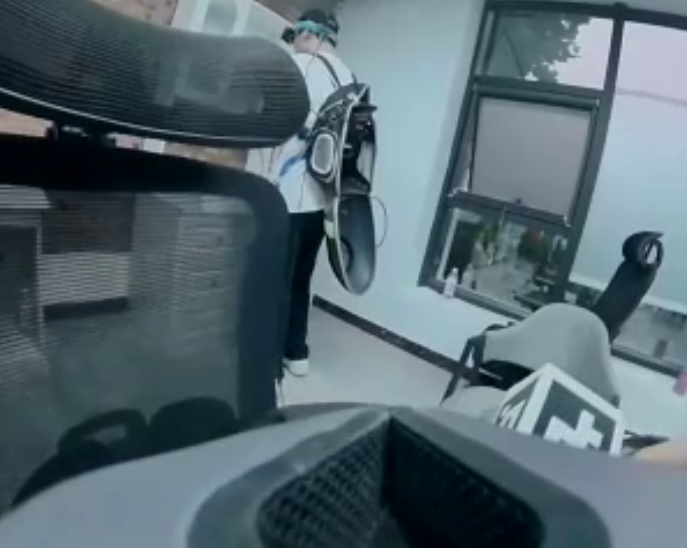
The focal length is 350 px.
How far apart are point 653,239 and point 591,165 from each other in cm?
76.2

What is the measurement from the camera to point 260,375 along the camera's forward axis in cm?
50.5

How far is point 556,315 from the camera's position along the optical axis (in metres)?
1.11

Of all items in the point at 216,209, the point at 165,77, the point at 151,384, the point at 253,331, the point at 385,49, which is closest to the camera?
the point at 165,77

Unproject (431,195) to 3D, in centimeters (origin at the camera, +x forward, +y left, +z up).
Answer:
(215.2, -56.3, 50.5)

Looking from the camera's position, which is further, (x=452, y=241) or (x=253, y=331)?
(x=452, y=241)

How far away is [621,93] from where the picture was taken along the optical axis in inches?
59.98

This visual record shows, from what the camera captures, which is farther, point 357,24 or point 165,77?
point 357,24

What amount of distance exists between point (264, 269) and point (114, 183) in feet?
0.76

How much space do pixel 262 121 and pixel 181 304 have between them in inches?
9.02

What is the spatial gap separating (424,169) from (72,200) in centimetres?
204.9

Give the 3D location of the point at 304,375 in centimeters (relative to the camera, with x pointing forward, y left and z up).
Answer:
(179.4, 20.7, -52.8)

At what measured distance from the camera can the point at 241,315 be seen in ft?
1.60

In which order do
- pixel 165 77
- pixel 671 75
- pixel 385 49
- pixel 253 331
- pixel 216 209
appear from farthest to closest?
1. pixel 385 49
2. pixel 671 75
3. pixel 253 331
4. pixel 216 209
5. pixel 165 77

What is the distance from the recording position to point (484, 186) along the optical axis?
84.68 inches

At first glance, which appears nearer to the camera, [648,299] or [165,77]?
[165,77]

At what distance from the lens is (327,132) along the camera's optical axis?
4.332 feet

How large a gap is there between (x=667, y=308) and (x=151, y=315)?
7.956ft

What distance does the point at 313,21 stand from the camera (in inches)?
50.05

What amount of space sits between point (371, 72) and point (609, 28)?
1622 millimetres

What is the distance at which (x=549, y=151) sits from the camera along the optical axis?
1.85 metres

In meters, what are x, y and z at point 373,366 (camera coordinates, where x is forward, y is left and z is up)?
(2.042, -0.172, -0.551)

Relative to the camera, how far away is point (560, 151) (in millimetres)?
1811
